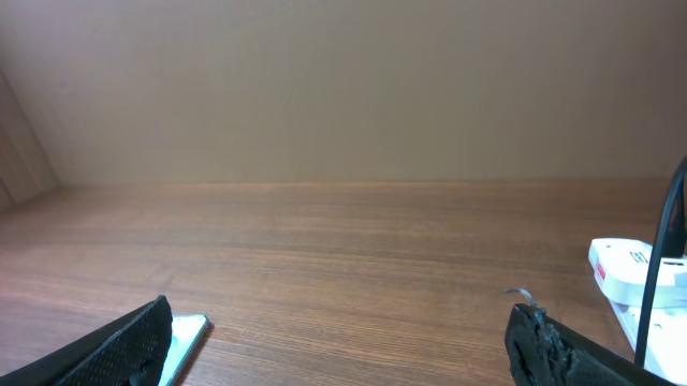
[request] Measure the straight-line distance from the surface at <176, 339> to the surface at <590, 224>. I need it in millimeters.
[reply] 496 millimeters.
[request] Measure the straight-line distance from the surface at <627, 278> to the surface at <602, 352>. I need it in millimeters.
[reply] 279 millimeters.
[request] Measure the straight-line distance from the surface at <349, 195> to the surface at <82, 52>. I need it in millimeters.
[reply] 631 millimeters.
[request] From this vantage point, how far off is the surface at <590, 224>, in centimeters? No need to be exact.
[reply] 43 centimeters.
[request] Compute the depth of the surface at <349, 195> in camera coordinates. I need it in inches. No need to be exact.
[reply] 24 inches.
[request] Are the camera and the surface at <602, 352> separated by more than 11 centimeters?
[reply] No.
